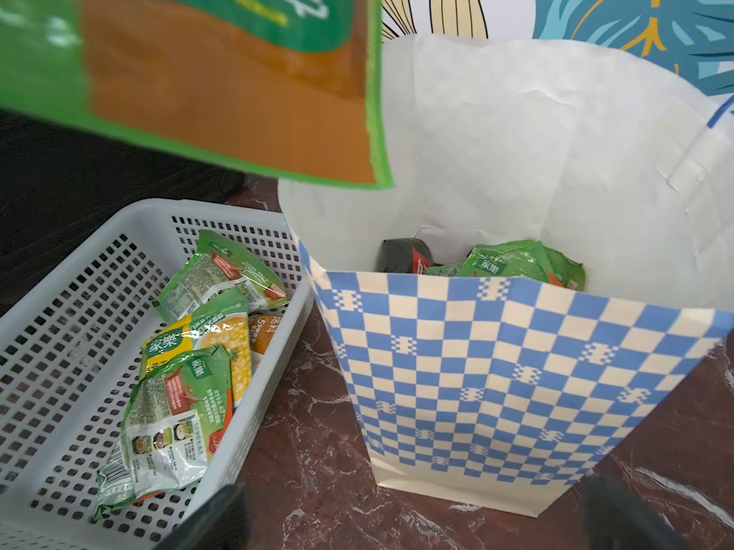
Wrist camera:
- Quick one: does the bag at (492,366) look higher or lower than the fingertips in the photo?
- Higher
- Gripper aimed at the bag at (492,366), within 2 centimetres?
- No
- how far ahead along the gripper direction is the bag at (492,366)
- 7.4 centimetres
